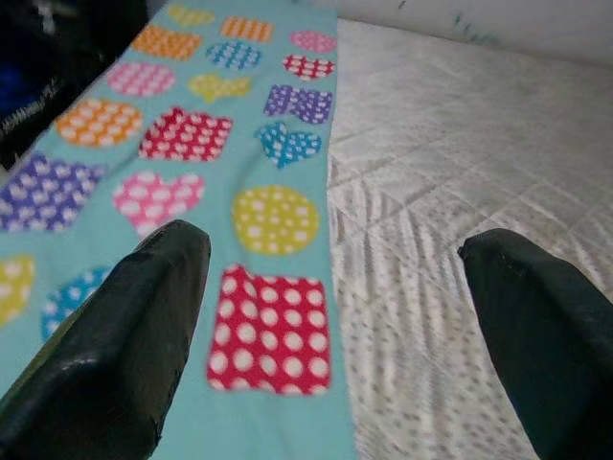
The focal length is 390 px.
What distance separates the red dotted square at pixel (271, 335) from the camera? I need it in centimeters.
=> 43.3 centimeters
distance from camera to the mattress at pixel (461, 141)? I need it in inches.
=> 31.8 inches
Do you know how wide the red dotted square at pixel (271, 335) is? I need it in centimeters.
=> 12.8 centimeters
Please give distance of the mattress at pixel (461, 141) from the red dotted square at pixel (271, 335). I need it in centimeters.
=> 60.0 centimeters
